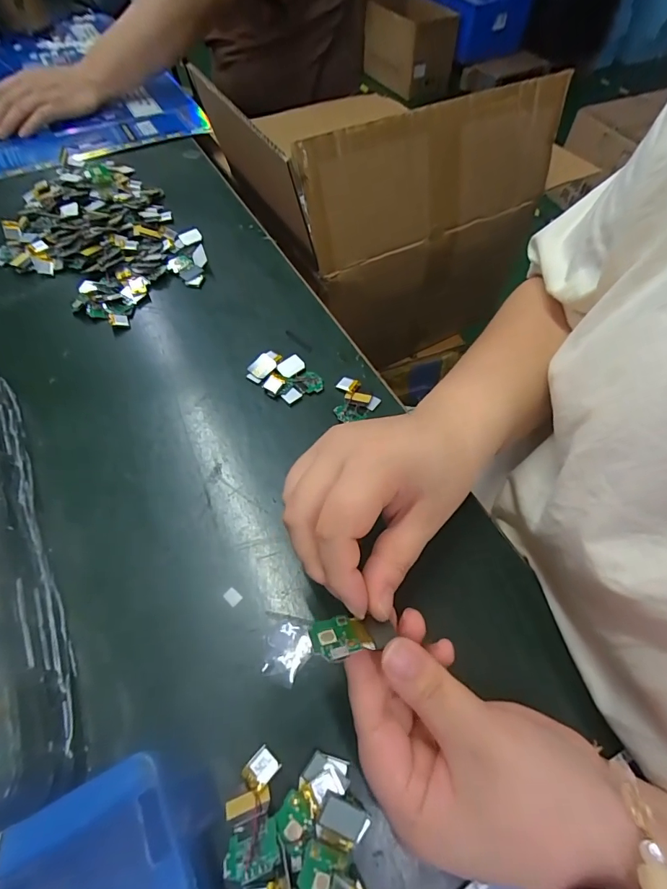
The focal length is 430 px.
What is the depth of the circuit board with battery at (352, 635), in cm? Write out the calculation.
Endpoints: (312, 646), (393, 625)
True size ≈ 3.6 cm
Size in the image = √((393 - 312)² + (646 - 625)²) = 84 px
Depth = focal length × true size / size in the image = 430 × 3.6 / 84 = 18.4 cm
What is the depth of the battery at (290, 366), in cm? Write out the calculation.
Endpoints: (279, 373), (302, 360)
True size ≈ 2.4 cm
Size in the image = √((302 - 279)² + (373 - 360)²) = 26 px
Depth = focal length × true size / size in the image = 430 × 2.4 / 26 = 39.7 cm
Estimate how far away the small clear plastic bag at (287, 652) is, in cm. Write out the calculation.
Endpoints: (302, 621), (272, 680)
True size ≈ 3.9 cm
Size in the image = √((302 - 272)² + (680 - 621)²) = 66 px
Depth = focal length × true size / size in the image = 430 × 3.9 / 66 = 25.4 cm
